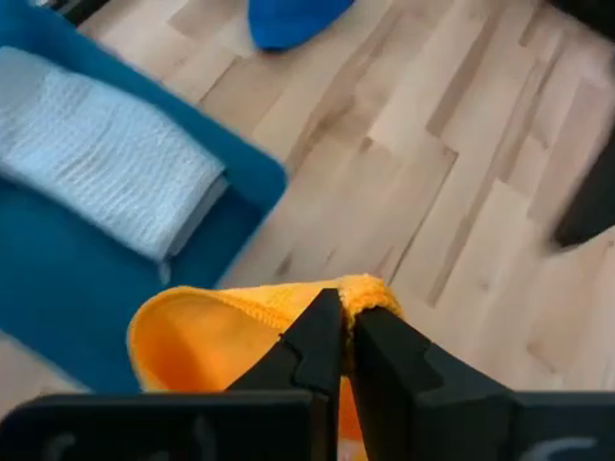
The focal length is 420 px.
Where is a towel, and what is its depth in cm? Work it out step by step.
Location: (54, 129)
Edges: (51, 197), (111, 87)
Apparent span = √((111 − 51)² + (197 − 87)²) = 125 px
Real span ≈ 9.4 cm
Distance = focal length × real span / apparent span = 420 × 9.4 / 125 = 31.6 cm
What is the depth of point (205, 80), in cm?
37.7
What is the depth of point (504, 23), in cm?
48.3
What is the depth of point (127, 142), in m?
0.30
